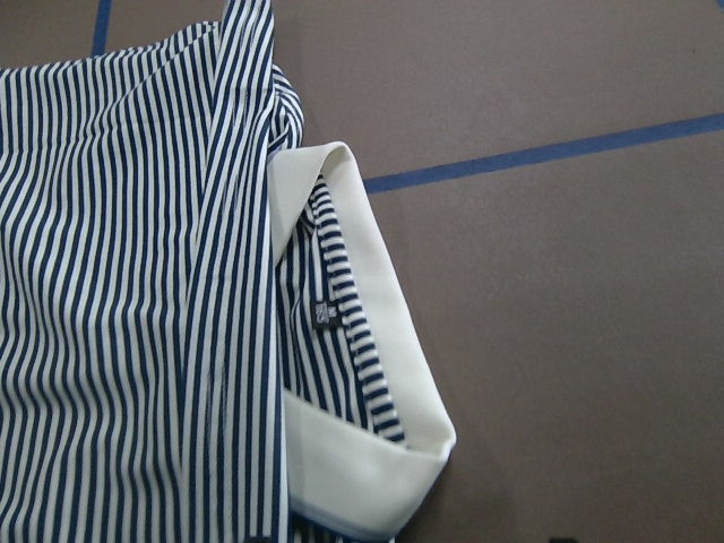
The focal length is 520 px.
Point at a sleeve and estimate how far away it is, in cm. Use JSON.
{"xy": [370, 434], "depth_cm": 20.9}
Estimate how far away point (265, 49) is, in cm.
28.8
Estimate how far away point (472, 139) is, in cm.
28.5
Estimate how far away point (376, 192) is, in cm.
27.7
